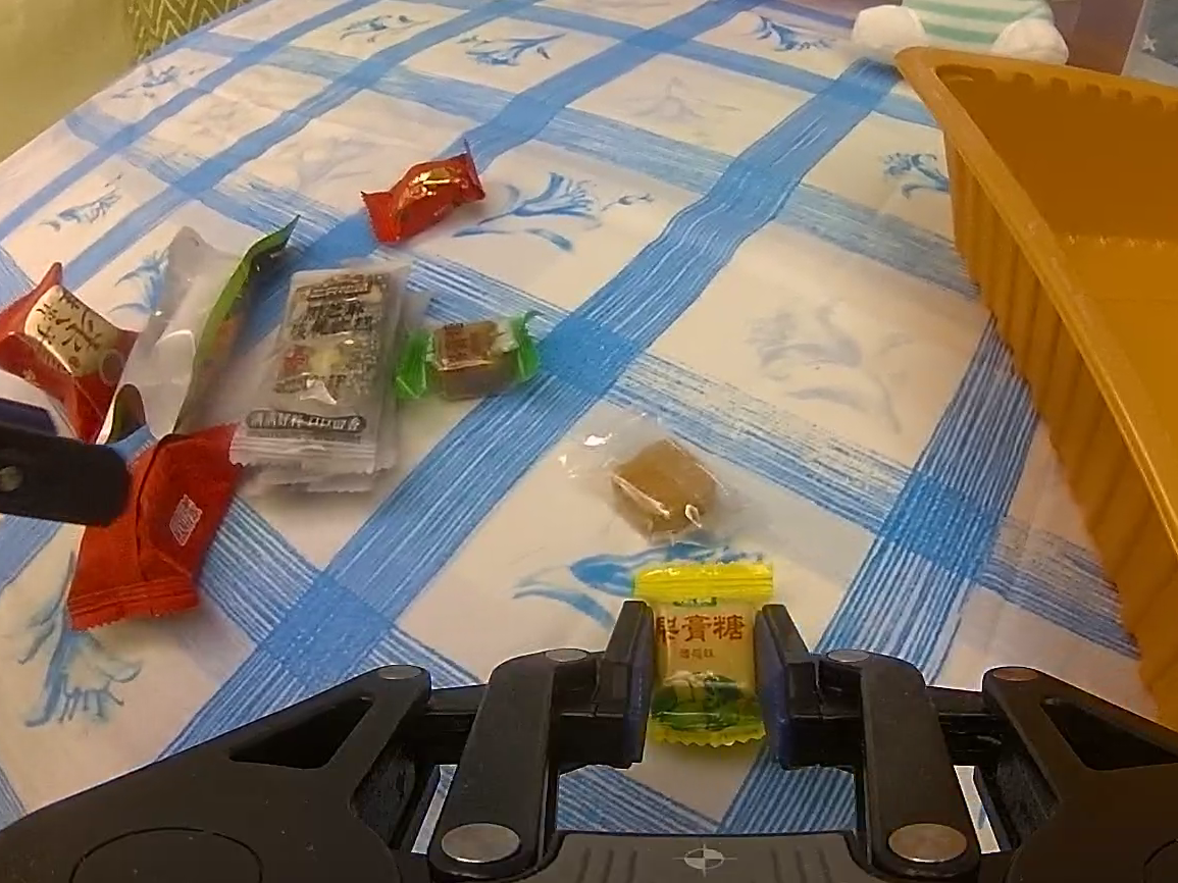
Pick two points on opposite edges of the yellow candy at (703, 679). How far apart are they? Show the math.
Real span ≈ 3.8 cm
Edge pixels: (703, 561), (703, 746)
Span in pixels = 746 − 561 = 185 px
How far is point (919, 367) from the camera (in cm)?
23.4
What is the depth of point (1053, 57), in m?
0.303
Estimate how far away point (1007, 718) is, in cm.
7.8
